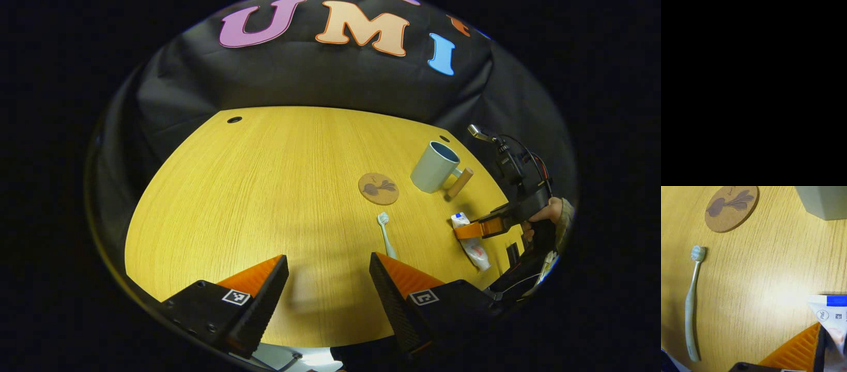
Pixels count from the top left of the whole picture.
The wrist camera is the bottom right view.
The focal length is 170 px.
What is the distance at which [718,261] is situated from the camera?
202mm

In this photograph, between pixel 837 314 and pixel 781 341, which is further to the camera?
pixel 781 341

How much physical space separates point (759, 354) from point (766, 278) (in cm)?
9.4

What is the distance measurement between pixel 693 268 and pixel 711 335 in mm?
98

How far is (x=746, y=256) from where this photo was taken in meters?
0.183

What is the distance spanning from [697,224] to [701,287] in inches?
3.92

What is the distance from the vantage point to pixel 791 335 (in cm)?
15.4

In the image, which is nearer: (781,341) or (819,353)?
(819,353)

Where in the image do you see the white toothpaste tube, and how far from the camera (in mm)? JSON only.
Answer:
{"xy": [838, 314], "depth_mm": 119}

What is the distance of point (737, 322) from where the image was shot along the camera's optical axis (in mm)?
184

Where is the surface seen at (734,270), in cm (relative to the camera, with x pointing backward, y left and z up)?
(-18.8, 2.2, 1.0)

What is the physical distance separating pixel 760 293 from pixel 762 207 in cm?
10.8

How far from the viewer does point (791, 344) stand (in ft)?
0.371

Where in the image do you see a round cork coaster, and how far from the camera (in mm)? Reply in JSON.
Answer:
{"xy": [731, 205], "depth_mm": 200}

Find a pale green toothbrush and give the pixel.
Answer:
(691, 297)

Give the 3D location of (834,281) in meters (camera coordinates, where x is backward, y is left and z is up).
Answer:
(-0.135, -0.070, -0.003)

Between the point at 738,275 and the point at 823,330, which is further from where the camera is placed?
the point at 738,275

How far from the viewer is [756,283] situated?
174mm

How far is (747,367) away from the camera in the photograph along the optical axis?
86mm

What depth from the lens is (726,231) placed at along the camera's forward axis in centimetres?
20.0
